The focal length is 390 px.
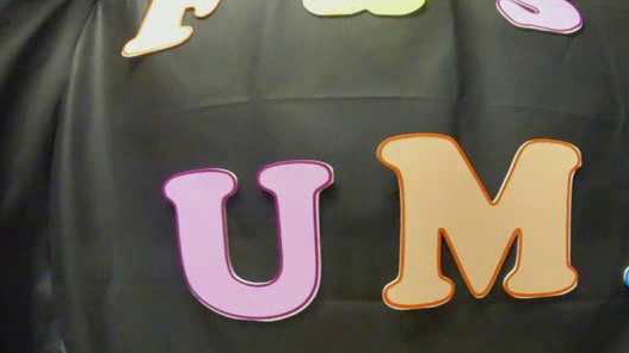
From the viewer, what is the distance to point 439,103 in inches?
24.01

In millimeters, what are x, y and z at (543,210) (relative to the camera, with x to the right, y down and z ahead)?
(370, 42, 543)

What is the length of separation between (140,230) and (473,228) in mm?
576

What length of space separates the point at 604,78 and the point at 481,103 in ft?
0.980

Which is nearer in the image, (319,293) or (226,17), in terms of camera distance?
(319,293)

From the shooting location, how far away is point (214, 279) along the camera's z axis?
24.05 inches

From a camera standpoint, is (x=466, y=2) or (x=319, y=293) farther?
(x=466, y=2)

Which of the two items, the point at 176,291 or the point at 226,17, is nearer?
the point at 176,291

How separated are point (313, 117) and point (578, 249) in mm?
515

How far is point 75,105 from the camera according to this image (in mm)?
717

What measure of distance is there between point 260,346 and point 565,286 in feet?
1.771

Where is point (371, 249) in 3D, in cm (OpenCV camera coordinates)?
(8.9, 12.8, 57.7)

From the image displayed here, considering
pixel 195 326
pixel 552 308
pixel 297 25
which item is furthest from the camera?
pixel 297 25

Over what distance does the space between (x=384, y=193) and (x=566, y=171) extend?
0.317 m

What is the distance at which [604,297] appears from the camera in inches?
20.06

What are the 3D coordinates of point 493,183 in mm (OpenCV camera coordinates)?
(282, -1, 566)

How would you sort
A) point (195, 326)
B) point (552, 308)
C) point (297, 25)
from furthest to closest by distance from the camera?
1. point (297, 25)
2. point (195, 326)
3. point (552, 308)

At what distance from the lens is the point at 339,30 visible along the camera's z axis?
0.667m

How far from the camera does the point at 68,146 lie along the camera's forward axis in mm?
694

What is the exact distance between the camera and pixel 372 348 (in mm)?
547

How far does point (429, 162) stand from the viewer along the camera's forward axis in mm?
579

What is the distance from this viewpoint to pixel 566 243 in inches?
20.85

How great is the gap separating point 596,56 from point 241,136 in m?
0.710
